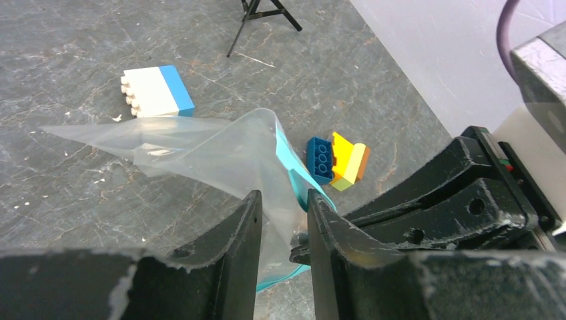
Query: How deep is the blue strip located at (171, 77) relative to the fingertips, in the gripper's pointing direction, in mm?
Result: 217
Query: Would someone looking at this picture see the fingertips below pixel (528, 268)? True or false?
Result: false
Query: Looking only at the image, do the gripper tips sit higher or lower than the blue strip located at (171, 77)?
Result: lower
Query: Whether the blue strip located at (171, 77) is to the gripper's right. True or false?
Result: false
